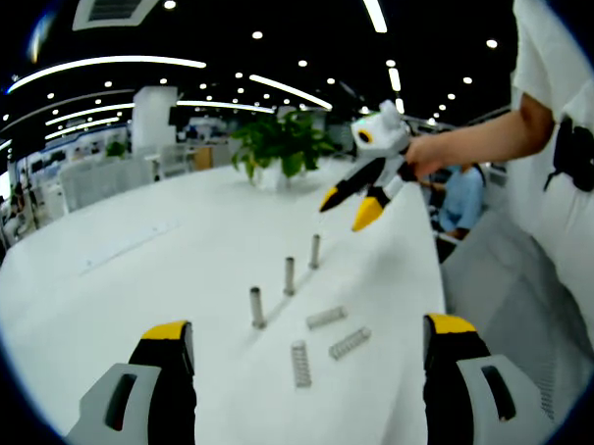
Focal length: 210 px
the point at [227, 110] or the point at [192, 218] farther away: The point at [227, 110]
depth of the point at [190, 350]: 8.0 cm
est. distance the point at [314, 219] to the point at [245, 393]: 43.7 cm
